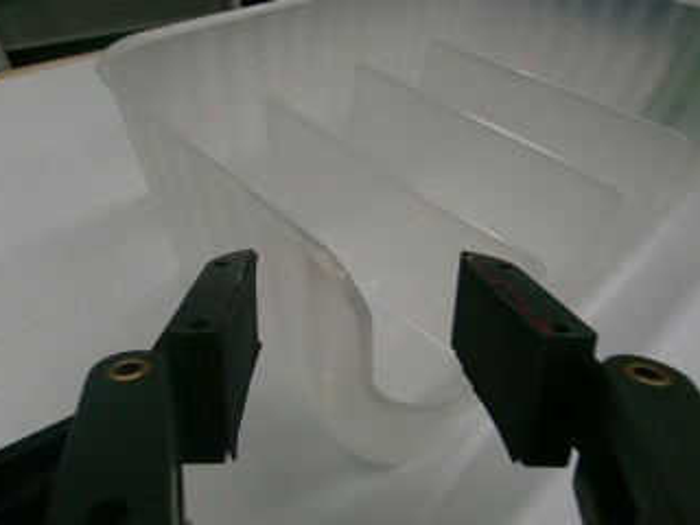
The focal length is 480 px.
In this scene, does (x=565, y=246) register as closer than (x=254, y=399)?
No

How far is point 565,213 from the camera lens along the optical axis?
18.4 cm

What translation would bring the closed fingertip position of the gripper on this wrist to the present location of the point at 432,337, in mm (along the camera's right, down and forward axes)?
(32, 22, 77)

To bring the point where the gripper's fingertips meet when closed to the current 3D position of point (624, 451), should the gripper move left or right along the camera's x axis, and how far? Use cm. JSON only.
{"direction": "right", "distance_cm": 3.4}

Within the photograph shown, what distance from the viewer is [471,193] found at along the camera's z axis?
0.209 meters

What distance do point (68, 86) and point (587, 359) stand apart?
1.153 feet

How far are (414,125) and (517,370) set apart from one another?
0.520 ft

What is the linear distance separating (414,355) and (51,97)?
11.25 inches

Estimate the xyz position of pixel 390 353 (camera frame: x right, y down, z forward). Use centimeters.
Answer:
(1.5, 3.5, 18.5)

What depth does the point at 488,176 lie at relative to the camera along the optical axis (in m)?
0.200

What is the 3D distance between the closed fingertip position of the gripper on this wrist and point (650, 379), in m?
0.061

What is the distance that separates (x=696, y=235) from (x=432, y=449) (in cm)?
19.6

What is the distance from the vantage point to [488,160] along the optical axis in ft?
0.647

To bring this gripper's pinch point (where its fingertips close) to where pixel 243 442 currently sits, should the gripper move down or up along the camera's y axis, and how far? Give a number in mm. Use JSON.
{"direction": "down", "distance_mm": 52}

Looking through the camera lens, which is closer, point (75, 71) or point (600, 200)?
point (600, 200)

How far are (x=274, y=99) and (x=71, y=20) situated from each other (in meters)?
1.585

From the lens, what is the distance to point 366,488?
14.9 cm

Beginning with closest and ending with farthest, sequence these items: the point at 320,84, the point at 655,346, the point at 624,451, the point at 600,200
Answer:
the point at 624,451 < the point at 600,200 < the point at 655,346 < the point at 320,84

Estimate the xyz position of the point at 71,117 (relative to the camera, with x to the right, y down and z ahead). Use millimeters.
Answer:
(-174, -91, 281)

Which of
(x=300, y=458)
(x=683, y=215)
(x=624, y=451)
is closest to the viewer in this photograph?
(x=624, y=451)

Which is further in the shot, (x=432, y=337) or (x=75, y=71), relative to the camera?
(x=75, y=71)

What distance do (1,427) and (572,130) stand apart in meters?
0.252

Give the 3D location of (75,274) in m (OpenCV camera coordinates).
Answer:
(-0.118, 0.005, 0.195)

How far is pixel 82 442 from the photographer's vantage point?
0.173 feet

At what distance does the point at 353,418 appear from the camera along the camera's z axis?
0.439ft

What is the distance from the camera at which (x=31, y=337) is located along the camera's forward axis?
17.1cm

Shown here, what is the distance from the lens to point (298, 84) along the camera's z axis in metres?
0.216
